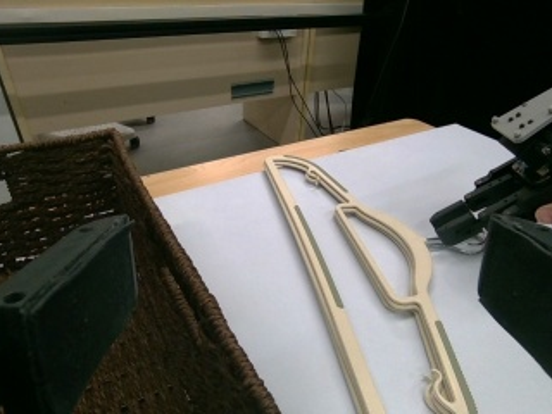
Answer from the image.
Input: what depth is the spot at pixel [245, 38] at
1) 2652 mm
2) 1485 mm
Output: 2) 1485 mm
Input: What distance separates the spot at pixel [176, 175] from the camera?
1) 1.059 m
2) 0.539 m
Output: 2) 0.539 m
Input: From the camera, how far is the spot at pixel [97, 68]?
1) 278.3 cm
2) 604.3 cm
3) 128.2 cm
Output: 3) 128.2 cm
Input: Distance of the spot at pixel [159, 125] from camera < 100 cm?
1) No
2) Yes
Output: 1) No
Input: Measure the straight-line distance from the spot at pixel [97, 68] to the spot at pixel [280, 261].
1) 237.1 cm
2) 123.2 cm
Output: 2) 123.2 cm
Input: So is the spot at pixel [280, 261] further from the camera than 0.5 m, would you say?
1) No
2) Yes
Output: 1) No
